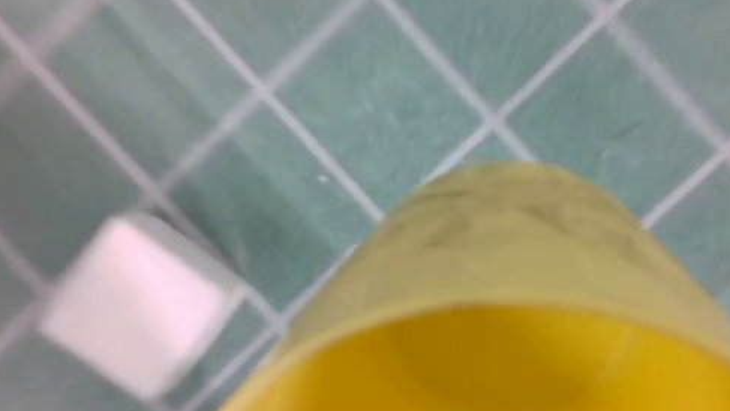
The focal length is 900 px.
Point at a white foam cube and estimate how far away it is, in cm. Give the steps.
Location: (144, 300)
Opposite edges: (77, 259), (204, 349)
Span in pixels = √((204 - 77)² + (349 - 259)²) = 156 px
Actual span ≈ 4.3 cm
Distance from the camera = focal length × actual span / span in pixels = 900 × 4.3 / 156 = 24.8 cm
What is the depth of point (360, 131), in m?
0.285
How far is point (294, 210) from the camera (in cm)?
28.6
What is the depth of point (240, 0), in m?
0.283
